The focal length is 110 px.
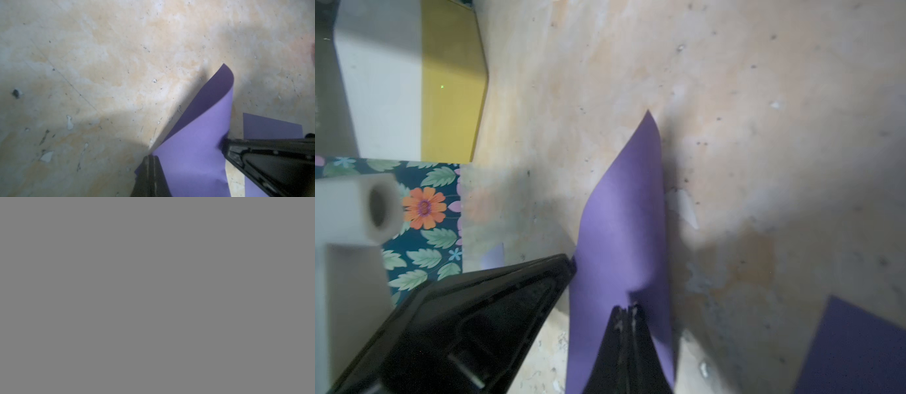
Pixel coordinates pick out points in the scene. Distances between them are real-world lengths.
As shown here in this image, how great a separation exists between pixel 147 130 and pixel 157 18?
93 millimetres

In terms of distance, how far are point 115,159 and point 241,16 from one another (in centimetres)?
21.2

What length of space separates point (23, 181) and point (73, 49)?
81mm

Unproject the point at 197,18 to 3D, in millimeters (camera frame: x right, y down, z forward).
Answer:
(47, -80, 116)

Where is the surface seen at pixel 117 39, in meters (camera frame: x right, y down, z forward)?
(-0.028, -0.044, 0.088)

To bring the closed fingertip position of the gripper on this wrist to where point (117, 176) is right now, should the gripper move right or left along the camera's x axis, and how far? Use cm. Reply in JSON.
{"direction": "left", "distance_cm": 2.5}

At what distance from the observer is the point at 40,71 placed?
2.81 inches

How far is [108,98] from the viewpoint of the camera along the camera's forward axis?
0.268 ft

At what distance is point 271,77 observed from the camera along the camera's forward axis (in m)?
0.153

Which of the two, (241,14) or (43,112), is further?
(241,14)

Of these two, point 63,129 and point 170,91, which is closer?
point 63,129

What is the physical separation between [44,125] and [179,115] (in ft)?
0.315

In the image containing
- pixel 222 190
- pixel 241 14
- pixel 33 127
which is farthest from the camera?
pixel 241 14

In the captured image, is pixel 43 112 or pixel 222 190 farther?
pixel 222 190

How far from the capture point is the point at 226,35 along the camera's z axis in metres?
0.129

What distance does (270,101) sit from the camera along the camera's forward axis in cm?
14.5

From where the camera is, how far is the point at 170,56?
0.101 m

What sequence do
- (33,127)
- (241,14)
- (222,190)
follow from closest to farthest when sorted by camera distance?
(33,127)
(222,190)
(241,14)

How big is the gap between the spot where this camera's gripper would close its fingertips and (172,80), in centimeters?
6.8

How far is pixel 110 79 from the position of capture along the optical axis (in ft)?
0.273

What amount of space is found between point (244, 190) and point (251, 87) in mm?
105

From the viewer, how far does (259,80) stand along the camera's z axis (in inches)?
5.60

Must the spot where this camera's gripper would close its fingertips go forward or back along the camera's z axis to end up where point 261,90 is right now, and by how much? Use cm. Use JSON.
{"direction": "forward", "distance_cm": 4.5}

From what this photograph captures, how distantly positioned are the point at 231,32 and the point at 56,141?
0.647 ft

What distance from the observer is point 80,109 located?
0.249ft

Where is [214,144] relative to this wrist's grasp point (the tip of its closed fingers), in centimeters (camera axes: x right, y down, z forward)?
(5.5, -1.2, 0.3)

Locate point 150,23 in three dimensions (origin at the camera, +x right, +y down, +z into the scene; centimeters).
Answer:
(-0.2, -6.3, 9.8)
